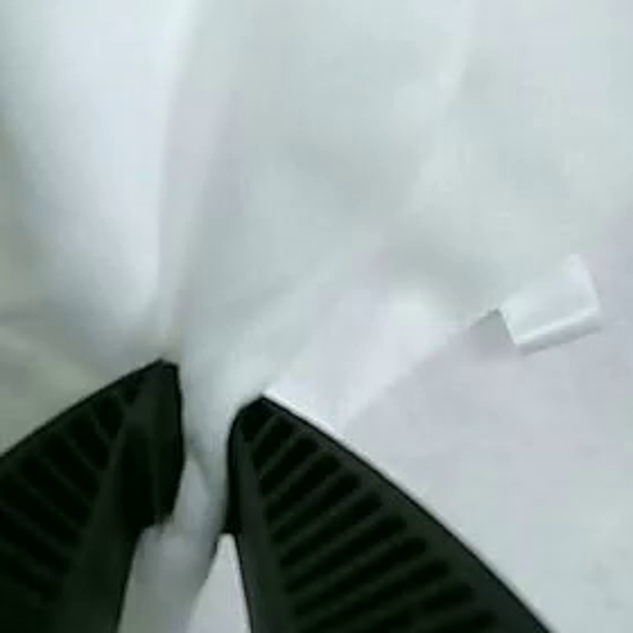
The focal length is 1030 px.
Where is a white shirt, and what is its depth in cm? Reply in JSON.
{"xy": [267, 50], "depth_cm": 14.3}
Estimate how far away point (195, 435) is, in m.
0.148
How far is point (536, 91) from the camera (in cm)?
13.6
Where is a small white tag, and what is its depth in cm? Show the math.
Pixel: (555, 308)
Edges: (508, 331), (593, 288)
Apparent size = sqrt((593 - 508)^2 + (331 - 288)^2) = 95 px
Actual size: about 1.4 cm
Depth = focal length * actual size / apparent size = 1030 * 1.4 / 95 = 15.2 cm
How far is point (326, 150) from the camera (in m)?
0.147
